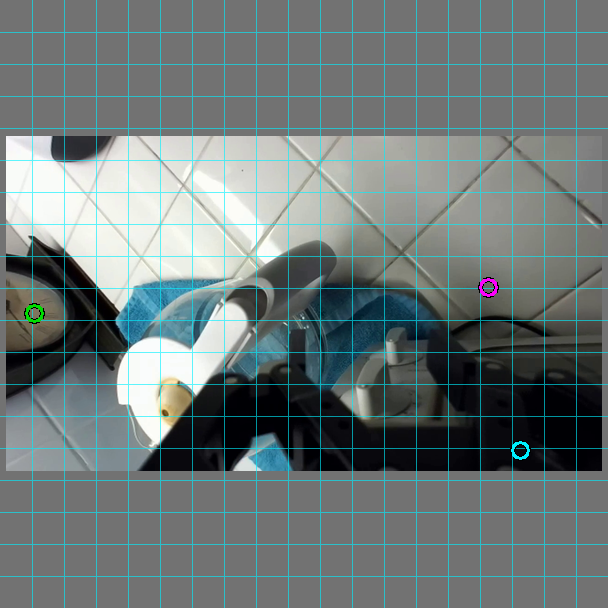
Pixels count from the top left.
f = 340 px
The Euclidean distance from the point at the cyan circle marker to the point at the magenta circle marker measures 0.236 meters.
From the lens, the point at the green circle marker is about 0.401 meters away.
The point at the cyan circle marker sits 0.075 meters from the camera.
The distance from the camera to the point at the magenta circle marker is 0.282 meters.
